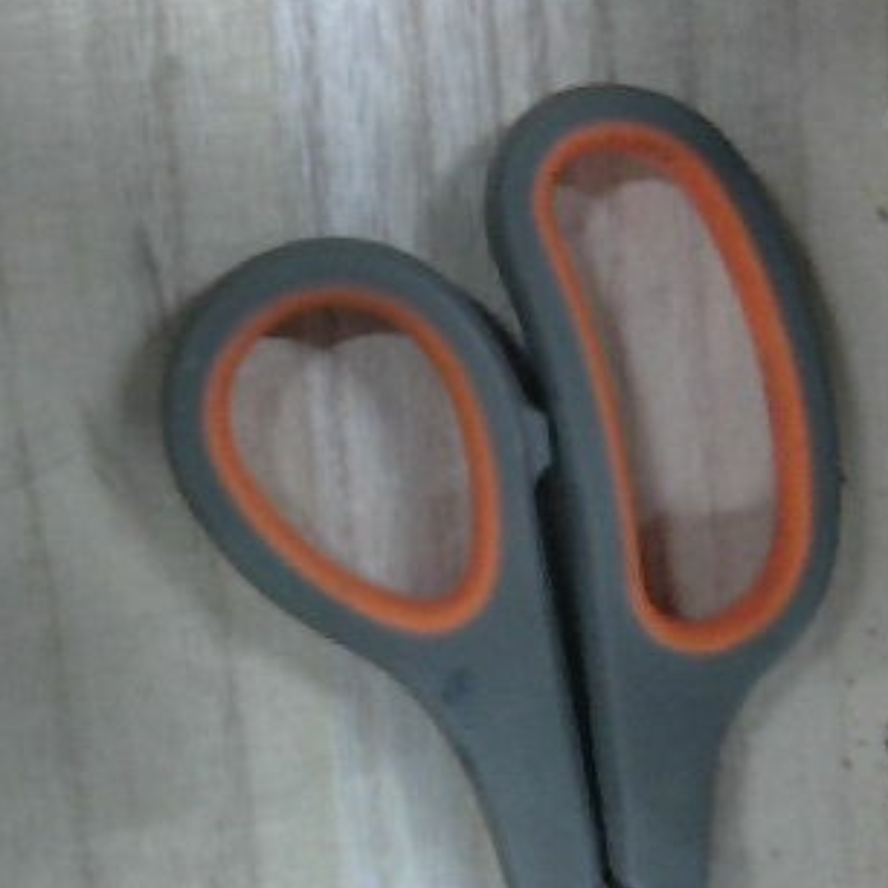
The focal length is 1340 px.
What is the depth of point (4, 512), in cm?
15.9
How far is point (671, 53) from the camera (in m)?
0.161
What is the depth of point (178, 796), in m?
0.165
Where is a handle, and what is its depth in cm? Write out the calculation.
Pixel: (666, 674)
Edges: (567, 527), (838, 476)
Span in the image = sqrt((838 - 567)^2 + (527 - 476)^2) = 276 px
Physical span ≈ 3.4 cm
Distance from the camera = focal length * physical span / span in the image = 1340 * 3.4 / 276 = 16.5 cm
